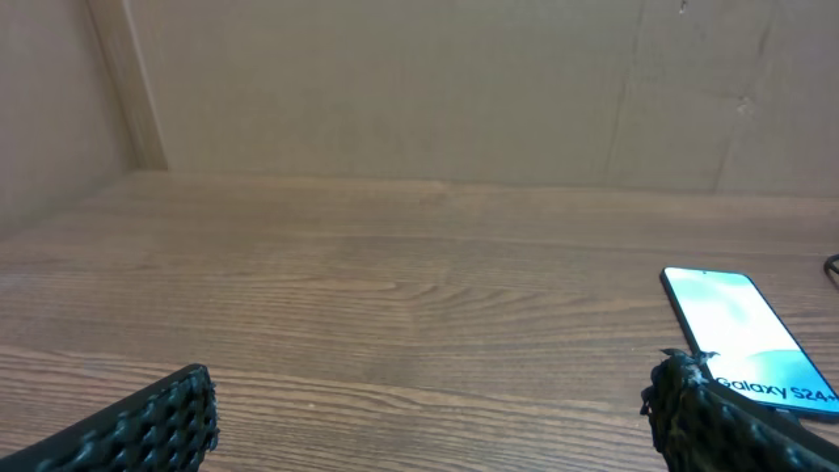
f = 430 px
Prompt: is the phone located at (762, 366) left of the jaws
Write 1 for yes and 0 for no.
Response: 0

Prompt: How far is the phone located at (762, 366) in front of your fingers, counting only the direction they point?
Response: 0.160 meters ahead.

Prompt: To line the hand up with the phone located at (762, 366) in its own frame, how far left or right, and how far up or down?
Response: It's 0.245 meters right and 0.144 meters down in the gripper's frame.

